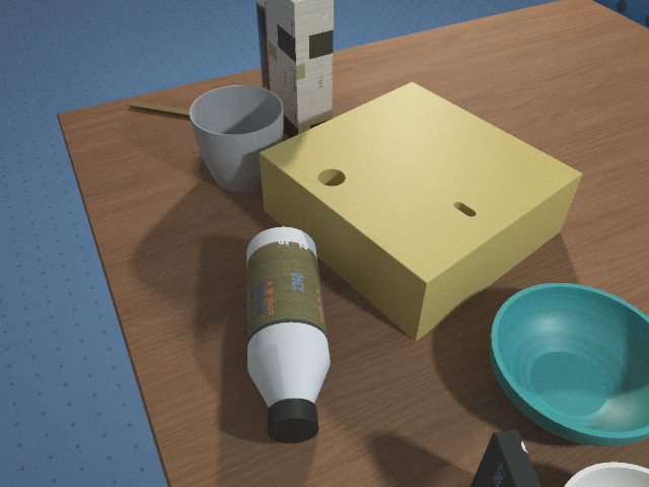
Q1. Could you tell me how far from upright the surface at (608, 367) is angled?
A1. approximately 65°

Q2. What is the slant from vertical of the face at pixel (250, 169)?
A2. approximately 12°

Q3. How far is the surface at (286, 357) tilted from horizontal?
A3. approximately 25°

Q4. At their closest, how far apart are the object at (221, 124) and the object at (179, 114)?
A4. approximately 0.069 metres

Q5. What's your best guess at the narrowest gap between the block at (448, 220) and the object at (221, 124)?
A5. approximately 0.015 metres

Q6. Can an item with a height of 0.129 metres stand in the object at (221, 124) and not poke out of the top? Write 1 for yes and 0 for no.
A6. 0

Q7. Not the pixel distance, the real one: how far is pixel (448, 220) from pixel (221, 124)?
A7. approximately 0.249 metres

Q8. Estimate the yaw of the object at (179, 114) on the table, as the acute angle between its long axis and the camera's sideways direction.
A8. approximately 16°

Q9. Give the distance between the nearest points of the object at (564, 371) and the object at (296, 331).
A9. approximately 0.103 metres

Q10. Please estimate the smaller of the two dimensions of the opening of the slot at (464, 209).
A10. approximately 0.008 metres

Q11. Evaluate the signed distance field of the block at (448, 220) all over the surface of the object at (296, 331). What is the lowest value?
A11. approximately 0.013 metres

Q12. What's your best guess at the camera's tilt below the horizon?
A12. approximately 45°

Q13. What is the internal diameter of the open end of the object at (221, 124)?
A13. approximately 0.078 metres

